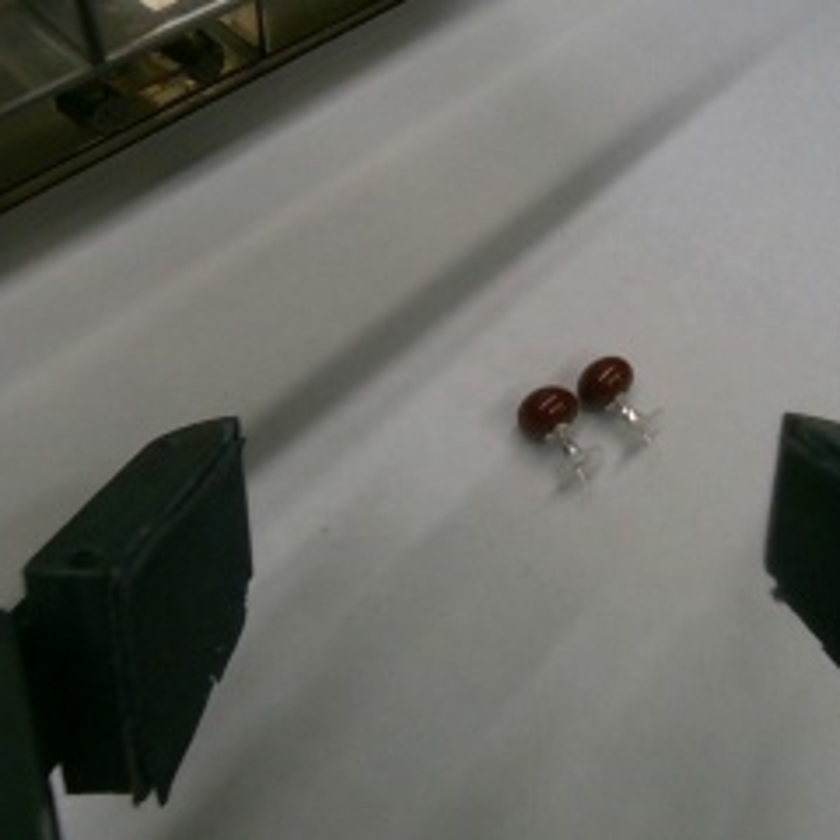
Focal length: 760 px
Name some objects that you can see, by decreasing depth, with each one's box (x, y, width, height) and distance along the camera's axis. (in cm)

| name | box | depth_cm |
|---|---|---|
| red bead stud earring | [578, 357, 84, 87] | 14.5 |
| red bead stud earring | [518, 385, 77, 98] | 14.4 |

